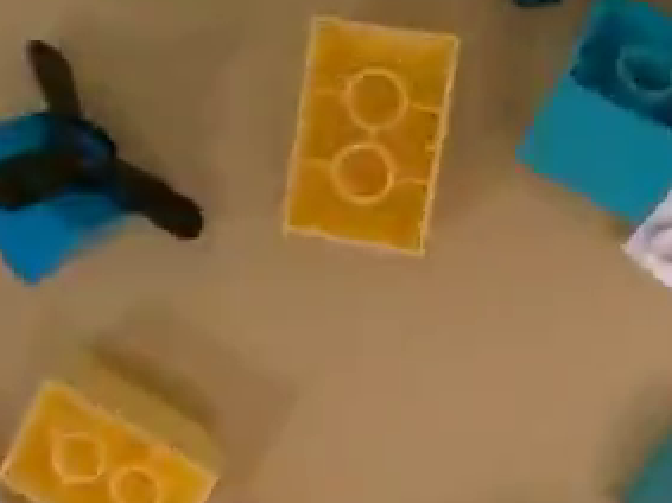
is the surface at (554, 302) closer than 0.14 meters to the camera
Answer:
No.
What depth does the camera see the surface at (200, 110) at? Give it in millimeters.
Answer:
Approx. 234 millimeters.
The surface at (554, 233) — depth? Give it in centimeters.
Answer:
Approx. 22.4 centimeters.
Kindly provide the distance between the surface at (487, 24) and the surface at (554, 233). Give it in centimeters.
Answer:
Approx. 5.3 centimeters.
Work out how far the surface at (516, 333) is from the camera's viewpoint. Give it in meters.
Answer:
Approx. 0.231 meters.
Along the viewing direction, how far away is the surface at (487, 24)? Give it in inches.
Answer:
Approx. 8.6 inches.
